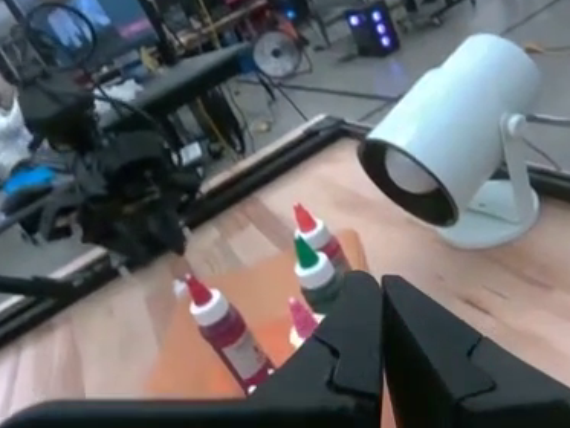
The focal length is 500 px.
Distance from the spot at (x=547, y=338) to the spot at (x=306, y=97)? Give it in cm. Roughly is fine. ~415 centimetres
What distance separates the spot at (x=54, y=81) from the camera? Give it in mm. ~545 millimetres
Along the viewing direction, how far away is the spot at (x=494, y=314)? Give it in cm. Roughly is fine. ~38 centimetres
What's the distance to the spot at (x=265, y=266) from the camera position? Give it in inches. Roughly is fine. ~19 inches
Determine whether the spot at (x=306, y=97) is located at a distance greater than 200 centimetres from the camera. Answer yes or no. yes
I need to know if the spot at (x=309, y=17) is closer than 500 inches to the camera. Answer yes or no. yes
